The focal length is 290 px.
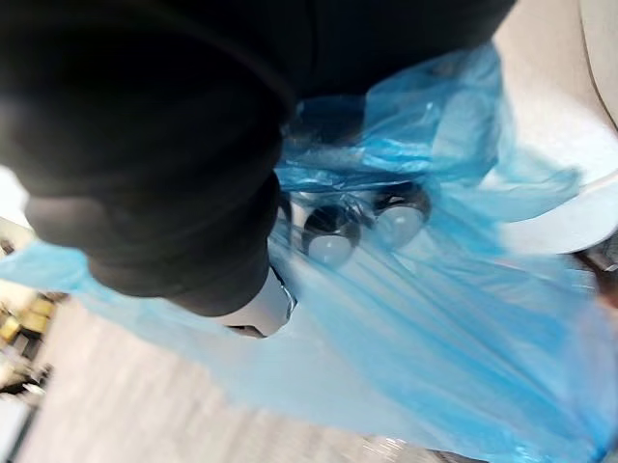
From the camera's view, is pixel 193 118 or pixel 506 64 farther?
pixel 506 64

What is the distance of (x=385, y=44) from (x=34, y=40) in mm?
71

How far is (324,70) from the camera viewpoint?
0.07m

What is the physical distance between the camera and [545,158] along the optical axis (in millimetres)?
176

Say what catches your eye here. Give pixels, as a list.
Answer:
- blue film [435,319]

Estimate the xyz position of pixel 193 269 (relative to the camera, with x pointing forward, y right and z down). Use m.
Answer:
(0.079, -0.029, 0.007)

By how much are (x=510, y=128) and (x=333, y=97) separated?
147mm

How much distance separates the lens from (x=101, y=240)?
2.40 inches

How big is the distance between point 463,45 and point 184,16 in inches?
3.30

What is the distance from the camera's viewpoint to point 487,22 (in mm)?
82

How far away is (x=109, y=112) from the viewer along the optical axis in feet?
0.14

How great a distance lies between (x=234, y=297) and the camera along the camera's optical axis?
0.10 meters

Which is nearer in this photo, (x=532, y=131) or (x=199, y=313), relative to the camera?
(x=199, y=313)

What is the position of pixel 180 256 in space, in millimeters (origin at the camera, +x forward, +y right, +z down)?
(73, -30, 3)

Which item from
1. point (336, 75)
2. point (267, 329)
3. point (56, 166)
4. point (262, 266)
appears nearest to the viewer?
point (56, 166)

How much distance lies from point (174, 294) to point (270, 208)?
38 millimetres

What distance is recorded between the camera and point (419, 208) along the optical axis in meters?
0.15

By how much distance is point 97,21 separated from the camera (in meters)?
0.04
